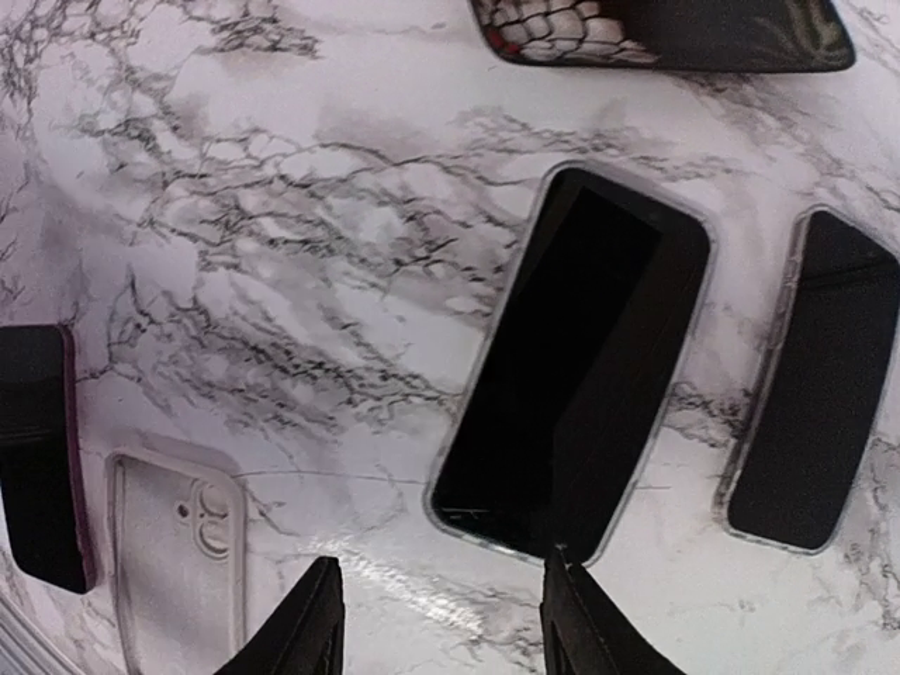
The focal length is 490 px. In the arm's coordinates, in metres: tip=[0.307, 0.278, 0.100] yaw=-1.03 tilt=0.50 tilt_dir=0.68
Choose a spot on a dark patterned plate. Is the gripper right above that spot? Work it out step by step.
Dark patterned plate: pixel (751, 35)
Where the gripper would land: (457, 483)
Error right in the image ≈ 0.142 m
Error up in the image ≈ 0.192 m
Image right, in the arm's axes = (cos(yaw), sin(yaw)) = (cos(-1.03), sin(-1.03)) = (0.515, -0.857)
Image up, in the arm's axes = (-sin(yaw), cos(yaw)) = (0.857, 0.515)
Move = error right * image right + error up * image up = 0.142 * (0.515, -0.857) + 0.192 * (0.857, 0.515) = (0.238, -0.023) m
Goal = tip + move = (0.307, 0.278) + (0.238, -0.023) = (0.545, 0.255) m
Length of the move = sqrt(0.238^2 + (-0.023)^2) = 0.239 m
Lined up (within 0.02 m)? 0.239 >= 0.02, so no
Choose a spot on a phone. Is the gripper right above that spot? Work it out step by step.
Phone: pixel (42, 485)
Where the gripper would land: (457, 483)
Error right in the image ≈ -0.218 m
Error up in the image ≈ -0.023 m
Image right, in the arm's axes = (cos(yaw), sin(yaw)) = (cos(-1.03), sin(-1.03)) = (0.515, -0.857)
Image up, in the arm's axes = (-sin(yaw), cos(yaw)) = (0.857, 0.515)
Move = error right * image right + error up * image up = -0.218 * (0.515, -0.857) + (-0.023) * (0.857, 0.515) = (-0.132, 0.175) m
Goal = tip + move = (0.307, 0.278) + (-0.132, 0.175) = (0.175, 0.453) m
Length of the move = sqrt((-0.132)^2 + 0.175^2) = 0.219 m
Lined up (within 0.02 m)? 0.219 >= 0.02, so no
